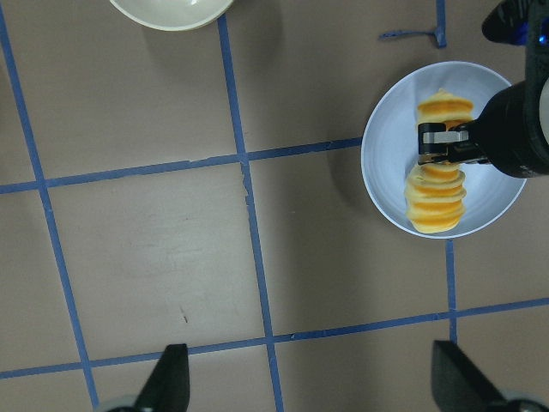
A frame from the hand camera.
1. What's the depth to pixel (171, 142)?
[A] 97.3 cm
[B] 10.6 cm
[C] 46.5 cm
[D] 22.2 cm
[C]
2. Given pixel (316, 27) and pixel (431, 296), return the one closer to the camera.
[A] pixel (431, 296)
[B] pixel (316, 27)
[B]
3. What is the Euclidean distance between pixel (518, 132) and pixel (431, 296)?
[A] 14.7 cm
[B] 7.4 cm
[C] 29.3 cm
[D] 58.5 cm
[C]
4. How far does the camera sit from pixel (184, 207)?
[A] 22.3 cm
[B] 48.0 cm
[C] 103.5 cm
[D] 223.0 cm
[B]
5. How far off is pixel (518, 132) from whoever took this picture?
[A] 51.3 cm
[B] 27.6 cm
[B]
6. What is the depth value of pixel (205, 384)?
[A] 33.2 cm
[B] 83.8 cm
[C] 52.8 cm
[C]
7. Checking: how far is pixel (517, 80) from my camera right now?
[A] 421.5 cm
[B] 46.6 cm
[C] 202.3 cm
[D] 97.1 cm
[B]
